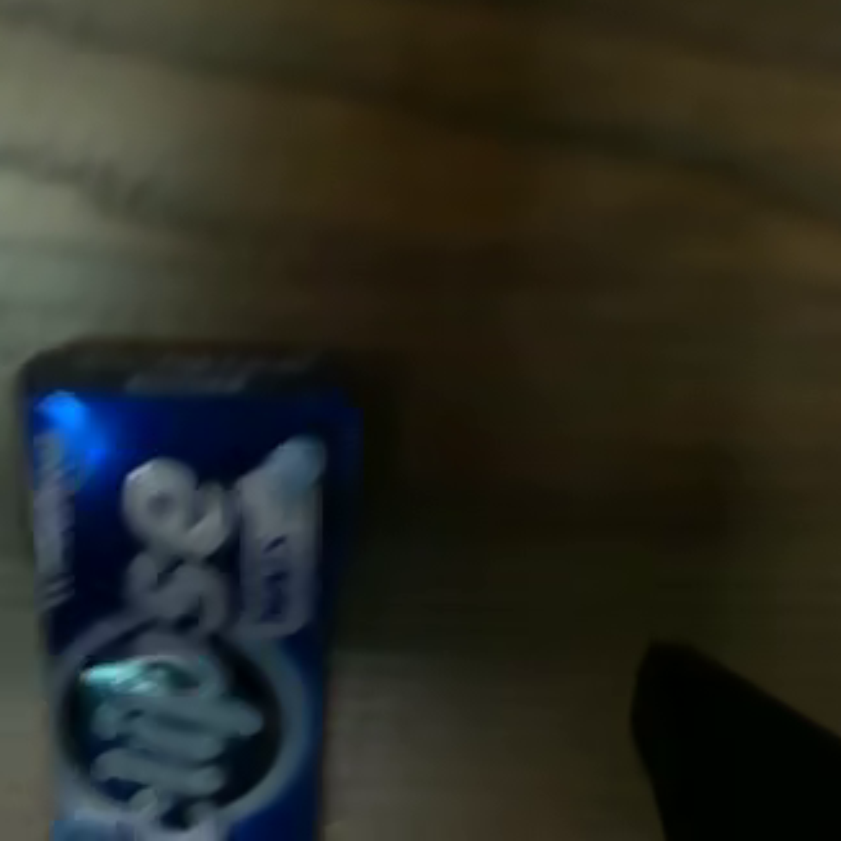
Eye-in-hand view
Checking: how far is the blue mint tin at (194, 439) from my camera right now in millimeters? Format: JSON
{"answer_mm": 94}
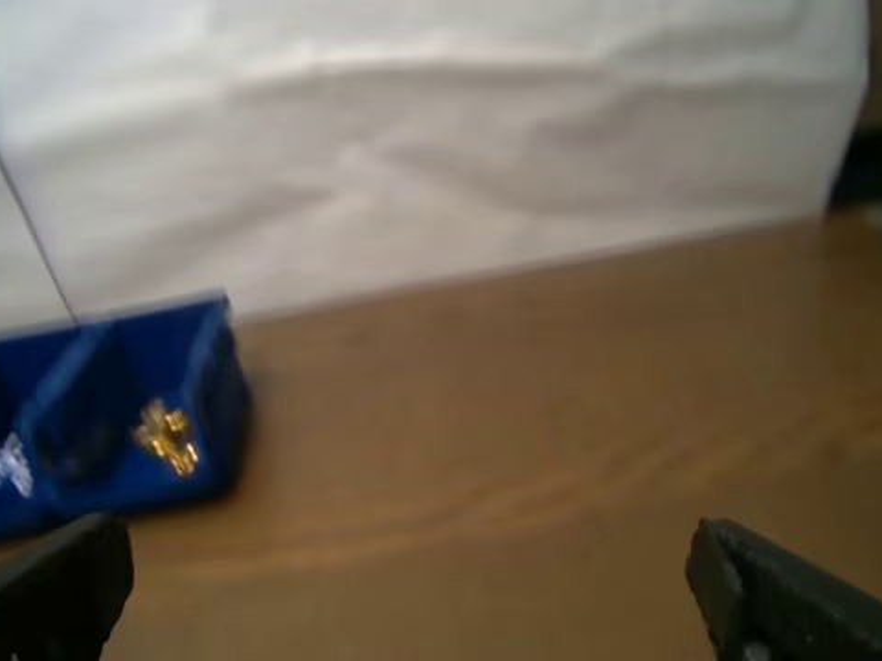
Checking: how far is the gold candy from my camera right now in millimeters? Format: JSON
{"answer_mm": 426}
